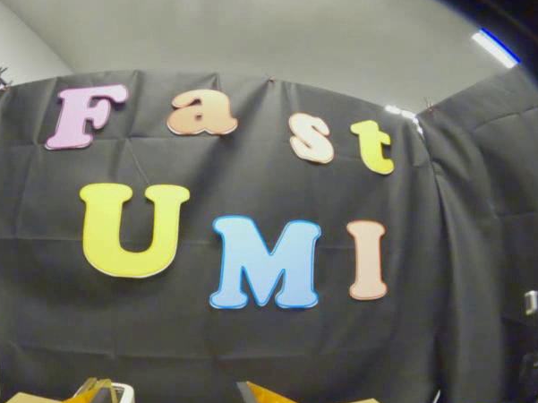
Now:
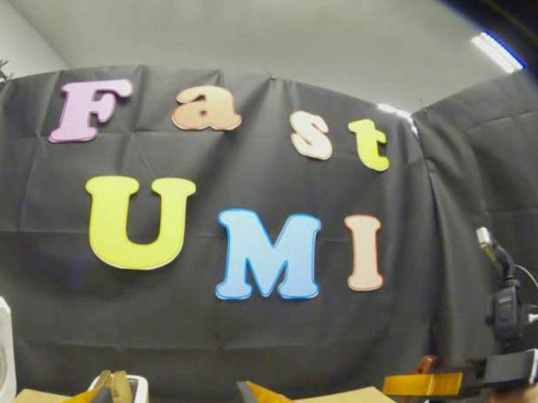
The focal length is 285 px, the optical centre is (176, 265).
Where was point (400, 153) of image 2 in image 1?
[405, 155]
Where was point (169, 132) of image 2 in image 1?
[164, 137]
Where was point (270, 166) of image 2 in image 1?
[268, 170]
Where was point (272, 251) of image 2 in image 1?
[269, 258]
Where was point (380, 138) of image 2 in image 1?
[384, 140]
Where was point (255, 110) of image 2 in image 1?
[252, 113]
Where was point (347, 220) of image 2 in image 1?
[349, 226]
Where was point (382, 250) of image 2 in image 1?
[386, 257]
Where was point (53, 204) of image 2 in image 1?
[48, 211]
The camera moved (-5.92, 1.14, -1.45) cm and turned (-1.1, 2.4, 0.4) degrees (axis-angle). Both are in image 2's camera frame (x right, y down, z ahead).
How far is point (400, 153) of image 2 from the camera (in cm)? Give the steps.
In image 1: (405, 155)
Lens distortion: too large to triangulate
Depth ≈ 90.4 cm
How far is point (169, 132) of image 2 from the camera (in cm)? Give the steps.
In image 1: (164, 137)
Lens distortion: too large to triangulate
Depth ≈ 90.9 cm
